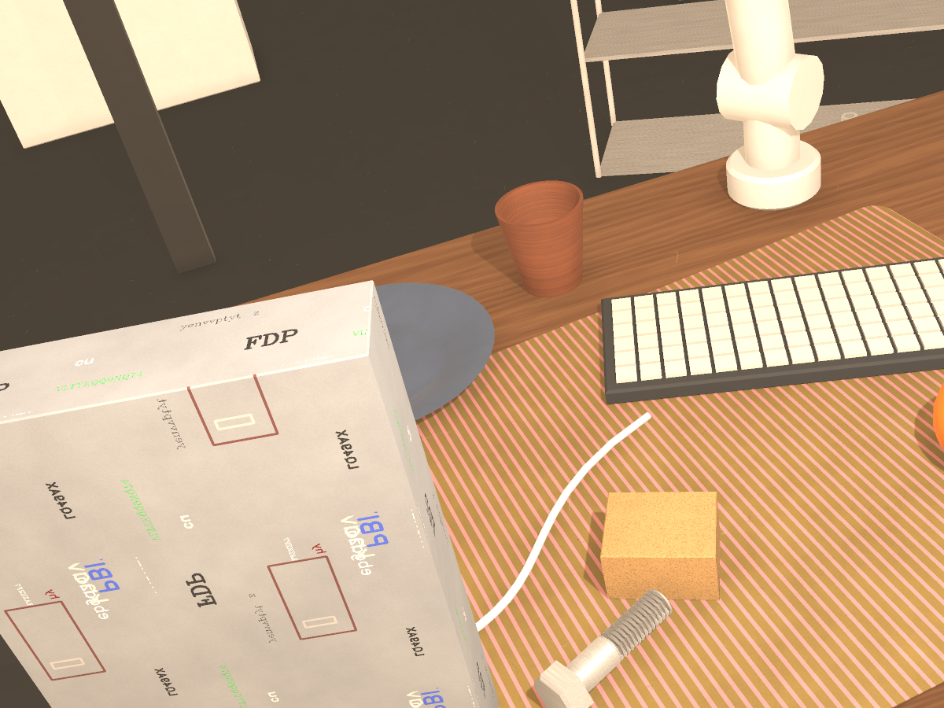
additional distance the keyboard seen at (775, 332) beyond the bolt seen at (602, 654): 0.219 m
deeper object, the box seen at (661, 545) vs the cup seen at (547, 243): the cup
the box seen at (661, 545) to the keyboard seen at (775, 332) straight line: 0.257 m
deeper object, the spot at (876, 395) vs the spot at (123, 363): the spot at (876, 395)
distance camera to the spot at (558, 367): 0.904 m
depth margin the spot at (675, 304) over the spot at (631, 521): 0.220 m
estimated depth of the spot at (274, 62): 3.486 m
range to the spot at (776, 17): 0.928 m
